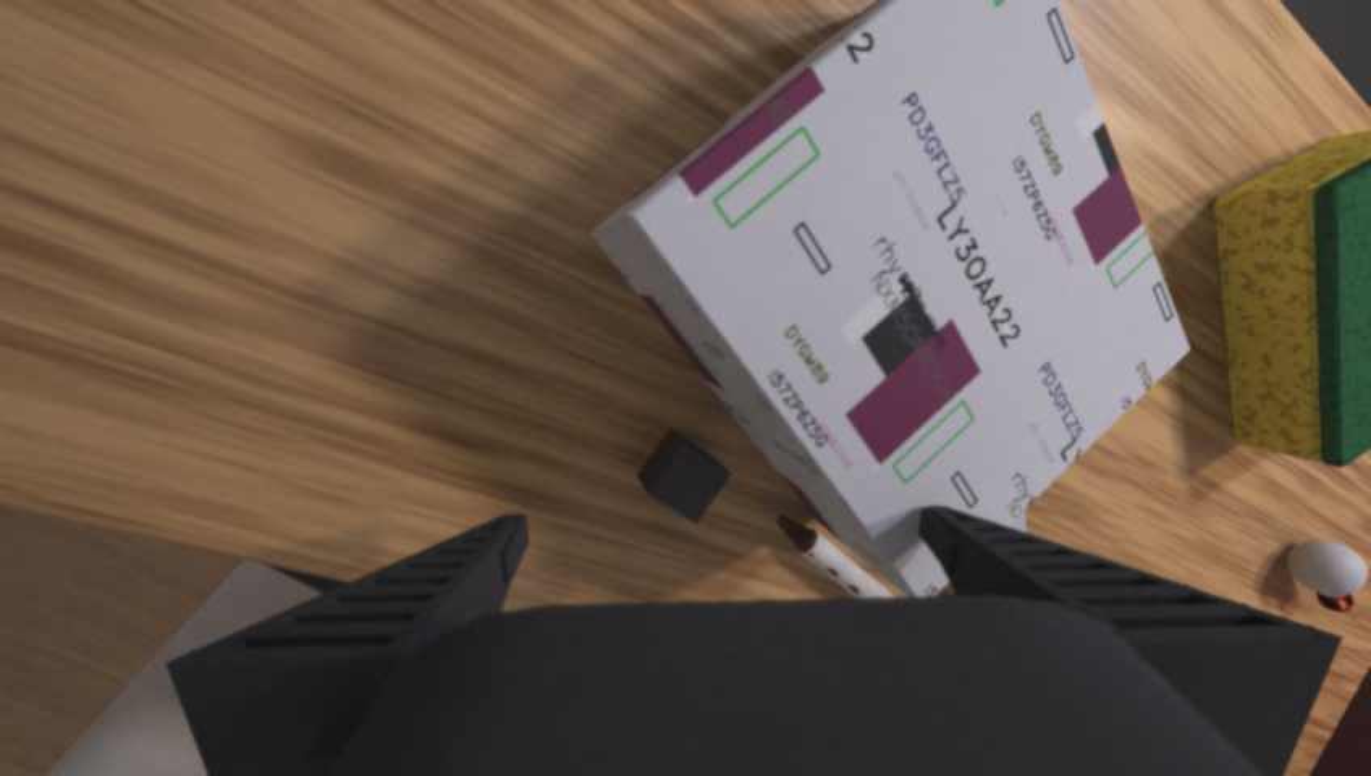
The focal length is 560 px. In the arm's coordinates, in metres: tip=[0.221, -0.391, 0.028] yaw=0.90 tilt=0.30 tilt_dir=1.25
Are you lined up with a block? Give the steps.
Block: at (683, 476)
Where the gripper would land: (693, 486)
Gap right in the image: about -0.003 m
Gap up in the image: about 0.004 m
Image right, in the arm's axes = (cos(yaw), sin(yaw)) = (cos(0.90), sin(0.90)) = (0.622, 0.783)
Image up, in the arm's axes = (-sin(yaw), cos(yaw)) = (-0.783, 0.622)
Move = gap right * image right + gap up * image up = -0.003 * (0.622, 0.783) + 0.004 * (-0.783, 0.622) = (-0.005, 0.000) m
Target = tip + move = (0.221, -0.391) + (-0.005, 0.000) = (0.216, -0.391) m
Distance to move = sqrt((-0.005)^2 + 0.000^2) = 0.005 m
Lined up (within 0.02 m)? 0.005 < 0.02, so yes
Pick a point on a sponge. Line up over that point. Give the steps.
Sponge: at (1300, 303)
Where the gripper would land: (693, 486)
Gap right in the image: about 0.231 m
Gap up in the image: about 0.045 m
Image right, in the arm's axes = (cos(yaw), sin(yaw)) = (cos(0.90), sin(0.90)) = (0.622, 0.783)
Image up, in the arm's axes = (-sin(yaw), cos(yaw)) = (-0.783, 0.622)
Move = gap right * image right + gap up * image up = 0.231 * (0.622, 0.783) + 0.045 * (-0.783, 0.622) = (0.108, 0.209) m
Target = tip + move = (0.221, -0.391) + (0.108, 0.209) = (0.329, -0.182) m
Distance to move = sqrt(0.108^2 + 0.209^2) = 0.235 m
Lined up before the move (within 0.02 m)? 0.235 >= 0.02, so no
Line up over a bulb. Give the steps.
Bulb: at (1328, 571)
Where the gripper would land: (693, 486)
Gap right in the image: about 0.309 m
Gap up in the image: about -0.082 m
Image right, in the arm's axes = (cos(yaw), sin(yaw)) = (cos(0.90), sin(0.90)) = (0.622, 0.783)
Image up, in the arm's axes = (-sin(yaw), cos(yaw)) = (-0.783, 0.622)
Move = gap right * image right + gap up * image up = 0.309 * (0.622, 0.783) + (-0.082) * (-0.783, 0.622) = (0.256, 0.191) m
Target = tip + move = (0.221, -0.391) + (0.256, 0.191) = (0.477, -0.200) m
Distance to move = sqrt(0.256^2 + 0.191^2) = 0.319 m
Lined up before the move (within 0.02 m)? 0.319 >= 0.02, so no
